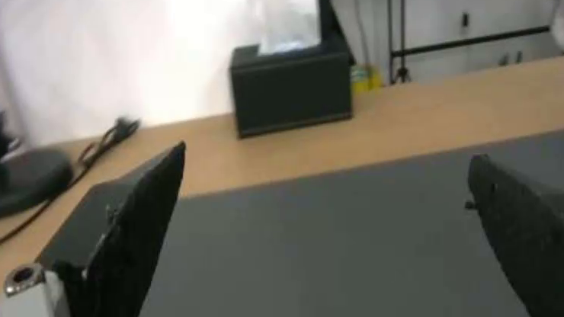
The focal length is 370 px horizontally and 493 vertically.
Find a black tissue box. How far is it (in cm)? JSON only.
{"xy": [290, 90], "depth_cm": 61.5}
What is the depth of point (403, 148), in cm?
53.6
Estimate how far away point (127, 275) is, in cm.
9.5
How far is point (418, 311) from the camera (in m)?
0.314
